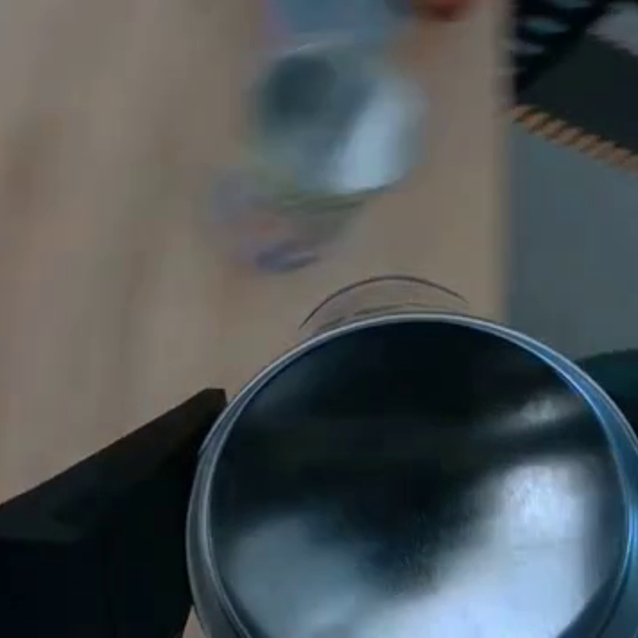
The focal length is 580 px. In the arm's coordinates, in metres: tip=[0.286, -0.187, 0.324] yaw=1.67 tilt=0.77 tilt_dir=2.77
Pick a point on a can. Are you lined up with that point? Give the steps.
Can: pixel (420, 468)
Going straight down, the gripper lands at: (412, 422)
Error right in the picture ≈ -0.008 m
Error up in the picture ≈ -0.010 m
Picture right, in the arm's axes = (cos(yaw), sin(yaw)) = (cos(1.67), sin(1.67)) = (-0.099, 0.995)
Picture up, in the arm's axes = (-sin(yaw), cos(yaw)) = (-0.995, -0.099)
Move = error right * picture right + error up * picture up = -0.008 * (-0.099, 0.995) + (-0.010) * (-0.995, -0.099) = (0.011, -0.007) m
Target = tip + move = (0.286, -0.187) + (0.011, -0.007) = (0.297, -0.194) m
Distance to move = sqrt(0.011^2 + (-0.007)^2) = 0.013 m
Lined up (within 0.02 m)? 0.013 < 0.02, so yes
